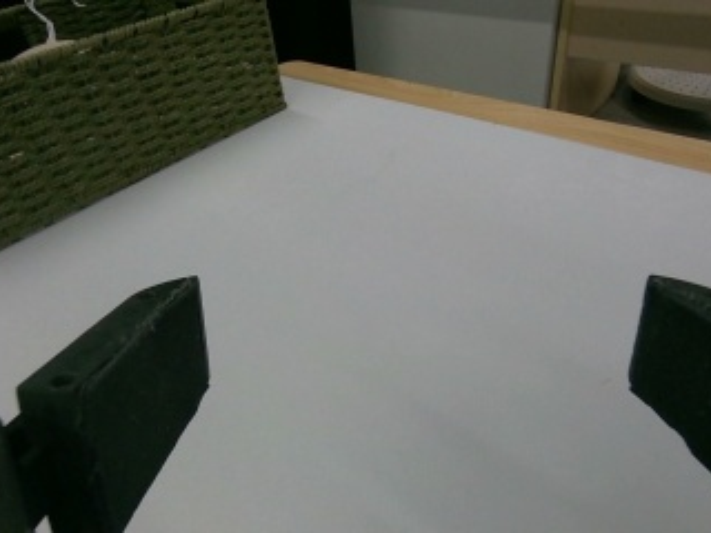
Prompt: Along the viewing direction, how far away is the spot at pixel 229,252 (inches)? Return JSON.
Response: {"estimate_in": 14}

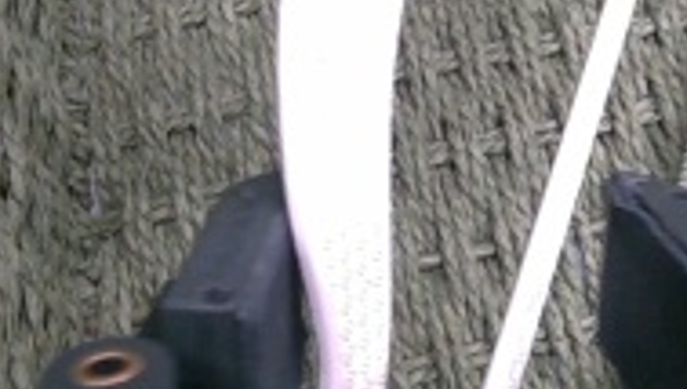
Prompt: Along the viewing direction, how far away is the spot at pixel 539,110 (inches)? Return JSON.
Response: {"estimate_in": 7}

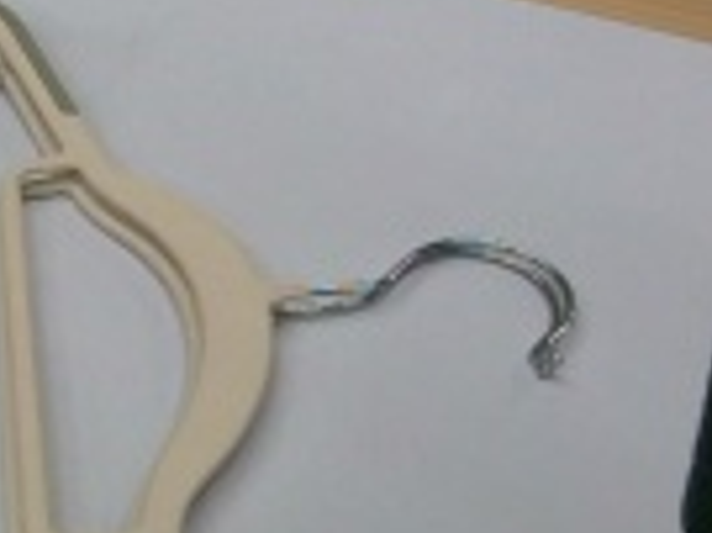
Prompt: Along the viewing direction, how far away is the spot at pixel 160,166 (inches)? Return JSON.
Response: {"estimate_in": 15}

